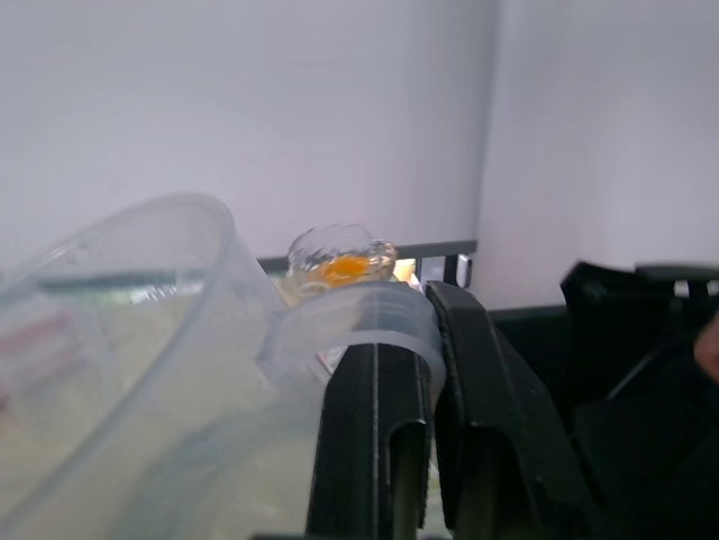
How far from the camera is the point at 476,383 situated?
64 mm

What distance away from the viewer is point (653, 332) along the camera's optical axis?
89.5cm

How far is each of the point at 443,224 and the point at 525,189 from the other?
0.586 feet

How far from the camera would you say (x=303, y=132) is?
0.80 m

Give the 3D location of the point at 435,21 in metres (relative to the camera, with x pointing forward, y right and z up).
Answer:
(0.782, 0.144, 0.441)

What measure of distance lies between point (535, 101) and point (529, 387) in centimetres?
89.8

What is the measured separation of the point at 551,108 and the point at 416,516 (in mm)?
920

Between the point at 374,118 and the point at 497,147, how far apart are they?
0.828 ft

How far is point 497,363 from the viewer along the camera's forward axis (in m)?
0.07

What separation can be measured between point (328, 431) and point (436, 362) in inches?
0.79

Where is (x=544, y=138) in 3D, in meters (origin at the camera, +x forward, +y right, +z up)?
(0.857, 0.369, 0.255)

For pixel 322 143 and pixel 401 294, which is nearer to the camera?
pixel 401 294

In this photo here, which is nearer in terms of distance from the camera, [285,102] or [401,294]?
[401,294]

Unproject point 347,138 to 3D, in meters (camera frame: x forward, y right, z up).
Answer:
(0.819, -0.012, 0.242)

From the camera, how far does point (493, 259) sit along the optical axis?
979 millimetres

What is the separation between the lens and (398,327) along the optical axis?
0.07 m

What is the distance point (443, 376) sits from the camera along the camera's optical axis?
6.9 cm

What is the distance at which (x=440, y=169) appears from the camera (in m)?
0.88

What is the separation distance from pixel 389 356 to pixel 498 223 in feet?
3.04

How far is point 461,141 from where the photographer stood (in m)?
0.86
